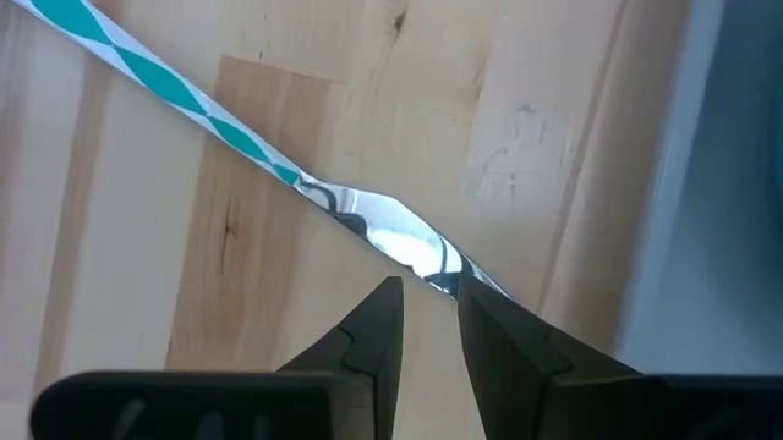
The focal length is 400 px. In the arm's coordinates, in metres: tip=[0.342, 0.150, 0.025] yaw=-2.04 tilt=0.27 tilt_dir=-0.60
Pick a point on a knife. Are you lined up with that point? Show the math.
Knife: pixel (381, 232)
Spot straight below the gripper: (419, 263)
Gap right in the picture ≈ -0.014 m
Gap up in the picture ≈ 0.012 m
Picture right, in the arm's axes = (cos(yaw), sin(yaw)) = (cos(-2.04), sin(-2.04)) = (-0.452, -0.892)
Picture up, in the arm's axes = (-sin(yaw), cos(yaw)) = (0.892, -0.452)
Move = gap right · picture right + gap up · picture up = -0.014 · (-0.452, -0.892) + 0.012 · (0.892, -0.452) = (0.017, 0.007) m
Target = tip + move = (0.342, 0.150) + (0.017, 0.007) = (0.359, 0.157) m
Length of the move = √(0.017² + 0.007²) = 0.018 m
Lined up (within 0.02 m)? 0.018 < 0.02, so yes
